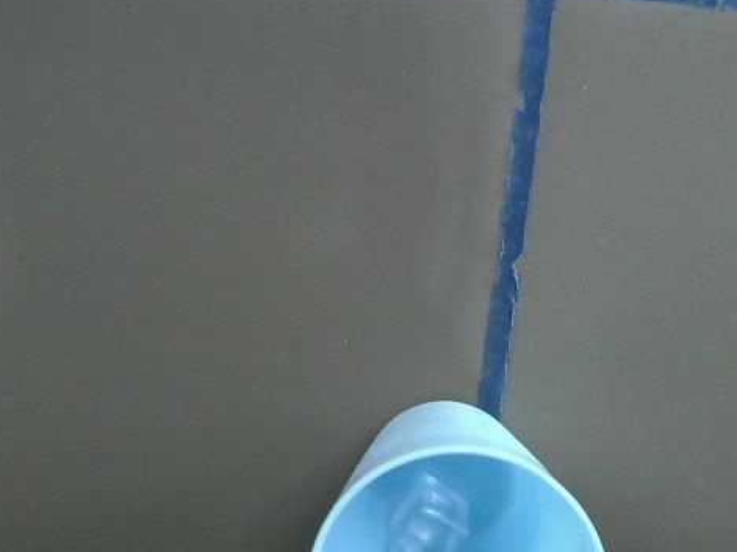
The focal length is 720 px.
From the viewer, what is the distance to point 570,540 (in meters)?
0.200

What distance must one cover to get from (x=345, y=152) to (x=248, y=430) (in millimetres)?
107

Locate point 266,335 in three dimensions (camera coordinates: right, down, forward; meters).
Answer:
(-0.037, 0.021, 0.264)

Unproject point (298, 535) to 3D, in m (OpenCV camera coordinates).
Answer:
(-0.026, 0.095, 0.271)

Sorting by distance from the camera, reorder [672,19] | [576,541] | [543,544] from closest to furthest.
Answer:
[576,541] → [543,544] → [672,19]

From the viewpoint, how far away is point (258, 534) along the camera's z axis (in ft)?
0.891

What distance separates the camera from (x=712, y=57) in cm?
24.7

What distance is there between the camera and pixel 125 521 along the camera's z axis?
0.897ft

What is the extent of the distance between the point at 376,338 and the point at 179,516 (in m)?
0.099

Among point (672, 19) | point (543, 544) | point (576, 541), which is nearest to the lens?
point (576, 541)

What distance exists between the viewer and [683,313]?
25.6cm

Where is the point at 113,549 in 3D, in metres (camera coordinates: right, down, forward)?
(-0.094, 0.101, 0.275)

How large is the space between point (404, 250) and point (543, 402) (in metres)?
0.075

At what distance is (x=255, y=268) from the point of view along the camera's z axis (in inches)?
10.31

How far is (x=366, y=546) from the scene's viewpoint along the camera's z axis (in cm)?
24.4

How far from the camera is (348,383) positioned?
264 millimetres

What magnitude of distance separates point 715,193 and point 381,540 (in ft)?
0.554

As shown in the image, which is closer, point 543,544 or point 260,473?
point 543,544

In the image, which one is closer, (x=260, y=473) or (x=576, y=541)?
(x=576, y=541)

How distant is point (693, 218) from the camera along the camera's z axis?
253mm

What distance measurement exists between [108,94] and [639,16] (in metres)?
0.189

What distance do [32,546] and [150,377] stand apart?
79mm
